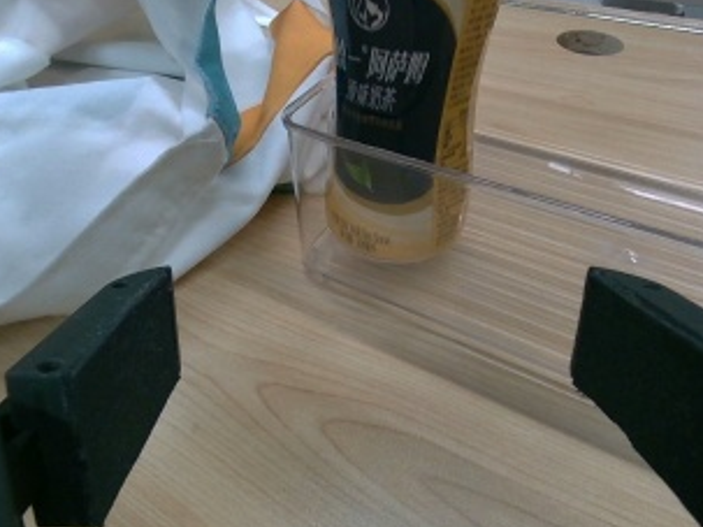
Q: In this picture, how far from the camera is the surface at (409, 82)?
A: That's 15.6 centimeters.
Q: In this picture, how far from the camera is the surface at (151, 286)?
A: That's 8.7 centimeters.
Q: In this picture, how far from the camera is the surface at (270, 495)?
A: That's 16.2 centimeters.
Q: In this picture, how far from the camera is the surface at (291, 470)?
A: That's 16.8 centimeters.
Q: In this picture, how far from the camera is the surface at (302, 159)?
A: That's 18.3 centimeters.
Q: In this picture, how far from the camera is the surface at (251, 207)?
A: That's 22.9 centimeters.
